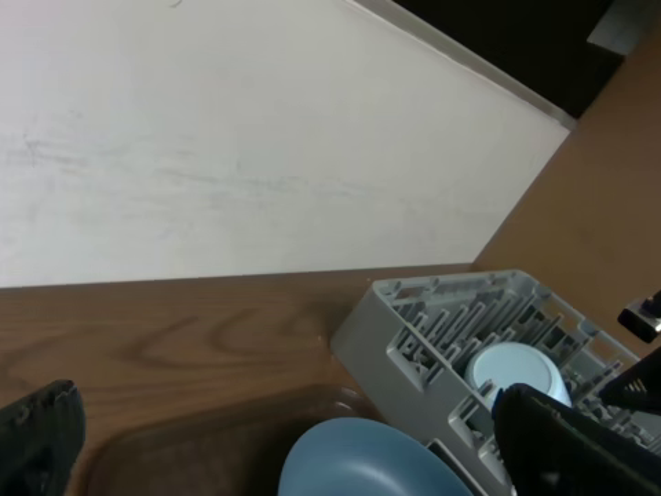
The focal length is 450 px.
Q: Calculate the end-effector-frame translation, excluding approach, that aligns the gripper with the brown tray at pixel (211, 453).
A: 2.6 inches to the left, 9.9 inches down
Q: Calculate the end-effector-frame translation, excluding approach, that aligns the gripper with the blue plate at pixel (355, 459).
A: 2.4 inches to the right, 11.0 inches down
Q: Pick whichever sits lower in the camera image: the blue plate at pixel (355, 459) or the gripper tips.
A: the blue plate at pixel (355, 459)
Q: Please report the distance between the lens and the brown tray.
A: roughly 14.9 inches
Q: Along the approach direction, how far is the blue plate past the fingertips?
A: roughly 8.3 inches
